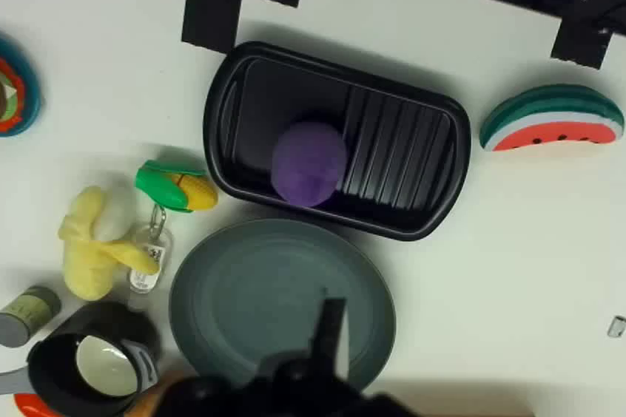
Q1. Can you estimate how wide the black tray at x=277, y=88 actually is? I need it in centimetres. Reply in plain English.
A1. From the image, the width of the black tray at x=277, y=88 is estimated at 14.8 cm.

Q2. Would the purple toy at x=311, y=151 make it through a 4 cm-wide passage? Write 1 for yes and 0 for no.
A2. 0

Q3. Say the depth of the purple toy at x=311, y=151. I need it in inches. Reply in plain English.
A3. The estimated depth of the purple toy at x=311, y=151 from the camera is 19.7 in.

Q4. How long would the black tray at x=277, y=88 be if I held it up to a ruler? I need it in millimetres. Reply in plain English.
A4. Measured along its longest side, the black tray at x=277, y=88 is about 258 mm.

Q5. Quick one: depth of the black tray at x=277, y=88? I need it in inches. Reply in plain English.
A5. The black tray at x=277, y=88 appears at a camera distance of 20.6 in.

